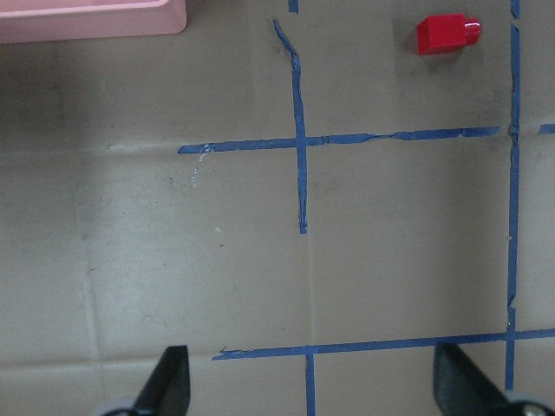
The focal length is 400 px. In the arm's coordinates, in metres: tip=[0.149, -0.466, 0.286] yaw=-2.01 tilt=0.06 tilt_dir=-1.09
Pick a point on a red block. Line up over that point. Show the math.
Red block: pixel (442, 34)
Where the gripper would land: (283, 246)
Offset right in the image ≈ 0.159 m
Offset up in the image ≈ 0.213 m
Image right, in the arm's axes = (cos(yaw), sin(yaw)) = (cos(-2.01), sin(-2.01)) = (-0.425, -0.905)
Image up, in the arm's axes = (-sin(yaw), cos(yaw)) = (0.905, -0.425)
Move = offset right × image right + offset up × image up = 0.159 × (-0.425, -0.905) + 0.213 × (0.905, -0.425) = (0.125, -0.234) m
New position = tip + move = (0.149, -0.466) + (0.125, -0.234) = (0.274, -0.700) m
Length of the move = √(0.125² + (-0.234)²) = 0.265 m
Lined up before the move (within 0.02 m)? 0.265 ≥ 0.02, so no
